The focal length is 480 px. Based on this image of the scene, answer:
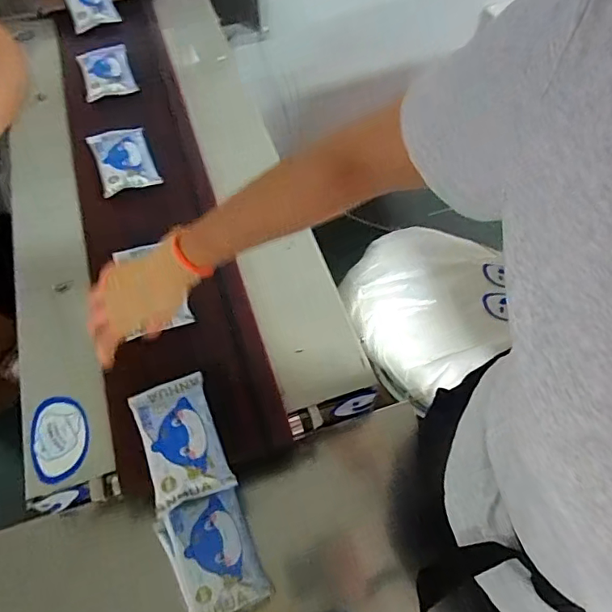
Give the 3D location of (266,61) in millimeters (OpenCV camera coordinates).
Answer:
(-103, -639, 1282)

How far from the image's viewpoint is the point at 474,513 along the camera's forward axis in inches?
15.75

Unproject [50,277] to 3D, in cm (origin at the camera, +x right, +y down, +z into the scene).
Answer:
(-44.7, -4.9, 86.2)

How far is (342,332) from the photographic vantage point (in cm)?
65.3

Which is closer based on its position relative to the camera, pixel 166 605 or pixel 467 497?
pixel 467 497

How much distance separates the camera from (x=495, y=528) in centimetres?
38.4

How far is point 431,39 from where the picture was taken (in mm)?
1472

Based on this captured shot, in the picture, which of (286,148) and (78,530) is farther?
(286,148)

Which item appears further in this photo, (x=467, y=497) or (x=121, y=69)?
(x=121, y=69)

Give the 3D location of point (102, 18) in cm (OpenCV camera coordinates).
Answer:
(-41.6, -58.8, 101.2)

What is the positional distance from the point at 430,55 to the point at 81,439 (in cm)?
146.8

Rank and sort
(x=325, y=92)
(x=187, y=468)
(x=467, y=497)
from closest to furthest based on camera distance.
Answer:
(x=467, y=497), (x=187, y=468), (x=325, y=92)

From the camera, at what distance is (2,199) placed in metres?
0.978

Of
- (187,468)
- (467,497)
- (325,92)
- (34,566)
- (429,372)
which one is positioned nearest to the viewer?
(467,497)

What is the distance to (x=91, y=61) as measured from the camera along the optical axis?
938 millimetres

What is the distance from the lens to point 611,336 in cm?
19.5

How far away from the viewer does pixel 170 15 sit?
1.075m

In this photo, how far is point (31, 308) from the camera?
2.849ft

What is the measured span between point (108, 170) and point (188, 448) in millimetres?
478

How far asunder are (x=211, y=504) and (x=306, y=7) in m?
1.158

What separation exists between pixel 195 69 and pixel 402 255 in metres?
0.691

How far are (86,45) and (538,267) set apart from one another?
3.545ft

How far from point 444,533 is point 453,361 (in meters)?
0.316
